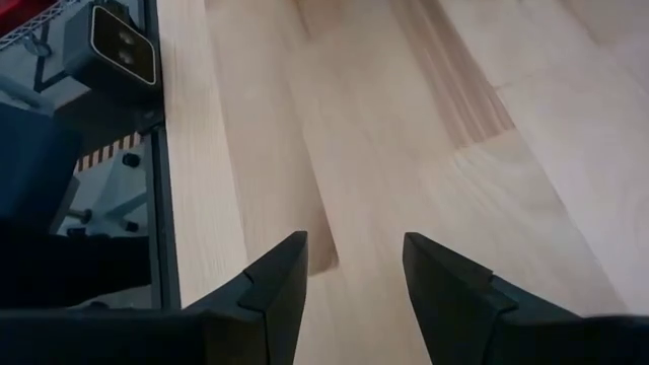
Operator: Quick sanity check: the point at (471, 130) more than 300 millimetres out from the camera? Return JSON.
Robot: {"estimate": false}
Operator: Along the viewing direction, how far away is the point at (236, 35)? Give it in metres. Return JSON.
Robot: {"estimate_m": 0.222}
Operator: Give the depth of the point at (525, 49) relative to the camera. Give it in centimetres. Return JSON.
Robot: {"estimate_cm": 15.1}
